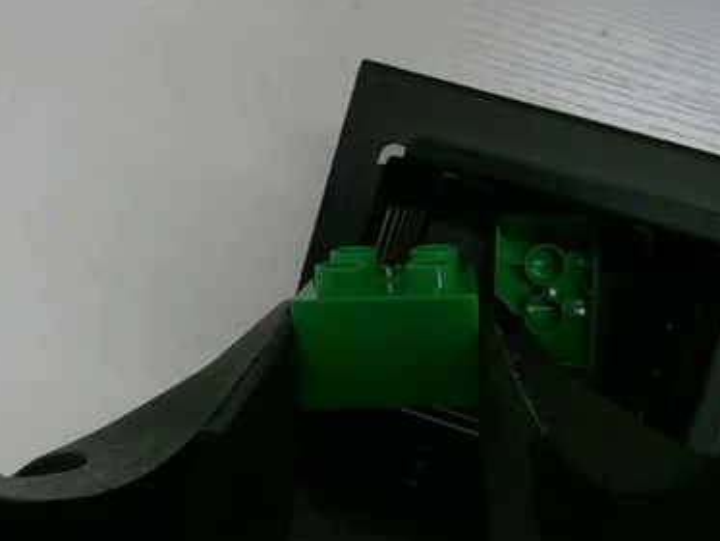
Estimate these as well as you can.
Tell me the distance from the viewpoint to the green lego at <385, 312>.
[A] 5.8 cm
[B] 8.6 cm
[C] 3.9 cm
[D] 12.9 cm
[D] 12.9 cm

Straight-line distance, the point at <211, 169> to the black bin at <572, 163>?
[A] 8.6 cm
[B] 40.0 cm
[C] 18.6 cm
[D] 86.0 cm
[C] 18.6 cm

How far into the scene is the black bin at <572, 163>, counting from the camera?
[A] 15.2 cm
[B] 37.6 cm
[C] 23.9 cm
[A] 15.2 cm

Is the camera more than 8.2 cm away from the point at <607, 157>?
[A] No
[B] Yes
[B] Yes

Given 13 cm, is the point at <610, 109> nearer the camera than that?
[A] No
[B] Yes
[A] No

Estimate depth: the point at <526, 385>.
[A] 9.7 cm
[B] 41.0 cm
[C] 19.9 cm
[A] 9.7 cm

